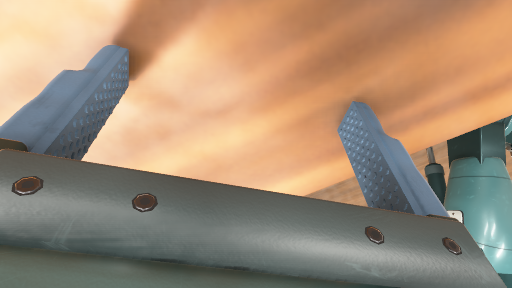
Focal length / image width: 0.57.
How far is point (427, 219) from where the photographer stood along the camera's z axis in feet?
0.251

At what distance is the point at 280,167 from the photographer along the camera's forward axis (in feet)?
0.616

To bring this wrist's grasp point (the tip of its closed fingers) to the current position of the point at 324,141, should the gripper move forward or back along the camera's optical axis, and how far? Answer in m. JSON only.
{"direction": "forward", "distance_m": 0.025}

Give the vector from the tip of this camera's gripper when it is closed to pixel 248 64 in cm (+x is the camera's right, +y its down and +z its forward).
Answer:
(0.2, -1.3, -0.6)

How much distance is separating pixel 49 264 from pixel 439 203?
0.370 ft

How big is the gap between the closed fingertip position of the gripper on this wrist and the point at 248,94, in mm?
5

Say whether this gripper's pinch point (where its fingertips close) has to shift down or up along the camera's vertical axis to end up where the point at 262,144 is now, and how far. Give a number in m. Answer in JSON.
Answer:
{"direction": "down", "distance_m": 0.026}

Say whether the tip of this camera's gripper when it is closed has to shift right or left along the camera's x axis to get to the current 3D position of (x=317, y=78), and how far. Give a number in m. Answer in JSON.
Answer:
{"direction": "right", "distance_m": 0.037}

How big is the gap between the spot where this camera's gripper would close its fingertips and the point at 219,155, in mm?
47

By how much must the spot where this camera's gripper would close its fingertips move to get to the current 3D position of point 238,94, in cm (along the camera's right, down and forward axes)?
(-0.3, 0.0, 0.4)

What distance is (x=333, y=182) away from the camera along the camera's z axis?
19.8cm

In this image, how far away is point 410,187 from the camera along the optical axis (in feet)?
0.351

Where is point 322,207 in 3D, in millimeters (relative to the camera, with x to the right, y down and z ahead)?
(16, 15, 70)

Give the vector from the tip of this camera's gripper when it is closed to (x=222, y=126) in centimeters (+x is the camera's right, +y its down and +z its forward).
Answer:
(-1.3, 1.6, 1.6)

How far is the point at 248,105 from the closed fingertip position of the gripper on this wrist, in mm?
10

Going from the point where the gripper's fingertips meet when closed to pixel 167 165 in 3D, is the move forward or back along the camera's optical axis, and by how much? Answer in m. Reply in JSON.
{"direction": "forward", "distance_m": 0.033}

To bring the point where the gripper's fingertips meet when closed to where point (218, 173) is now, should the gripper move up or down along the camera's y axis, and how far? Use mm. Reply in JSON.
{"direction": "down", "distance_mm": 44}

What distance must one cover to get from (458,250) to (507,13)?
0.402 ft

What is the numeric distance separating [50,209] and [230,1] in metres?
0.106

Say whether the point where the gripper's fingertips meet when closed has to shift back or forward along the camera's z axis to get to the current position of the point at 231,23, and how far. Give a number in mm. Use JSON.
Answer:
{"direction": "back", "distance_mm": 19}
